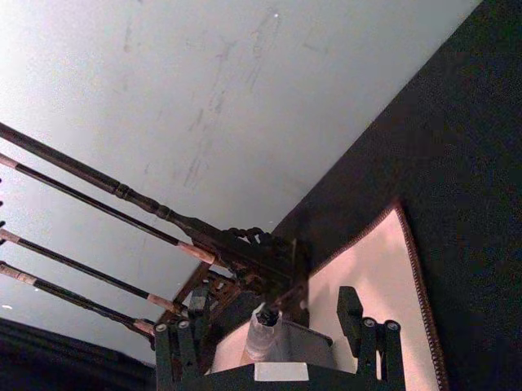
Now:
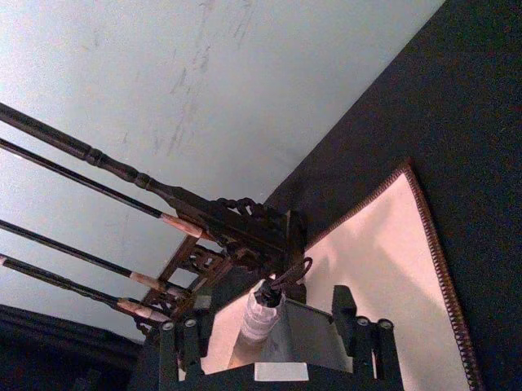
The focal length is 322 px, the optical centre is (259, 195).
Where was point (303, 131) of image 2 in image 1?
[310, 165]
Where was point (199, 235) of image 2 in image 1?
[212, 261]
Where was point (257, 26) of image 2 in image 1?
[266, 74]
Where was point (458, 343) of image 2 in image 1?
[434, 364]
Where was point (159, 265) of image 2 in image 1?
[174, 289]
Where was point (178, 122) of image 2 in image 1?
[194, 156]
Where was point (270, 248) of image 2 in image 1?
[276, 275]
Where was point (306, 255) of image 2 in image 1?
[309, 282]
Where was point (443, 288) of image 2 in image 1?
[423, 314]
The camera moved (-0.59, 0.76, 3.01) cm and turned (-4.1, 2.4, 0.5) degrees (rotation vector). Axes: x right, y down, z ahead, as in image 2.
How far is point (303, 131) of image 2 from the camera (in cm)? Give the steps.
Match in image 1: (310, 165)
Lens distortion: small
Corrected for the turn = (310, 165) rotated by (4.1, -2.4, -0.5) degrees = (296, 141)
Shift in y = 141 - 131 = 10 px
Pixels from centre = 141 - 195 = -54 px
Depth = (focal length * move down - pixels from centre * move ahead) / shift = (322 * 0.76 - (-54) * 3.01) / 10 = (244.72 - (-162.54)) / 10 = 407.26 / 10 = 40.7 cm
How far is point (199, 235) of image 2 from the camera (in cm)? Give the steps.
Match in image 1: (212, 261)
Lens distortion: small
Corrected for the turn = (212, 261) rotated by (4.1, -2.4, -0.5) degrees = (199, 238)
Shift in y = 238 - 235 = 3 px, too small to triangulate
Depth ~ 28.1 cm
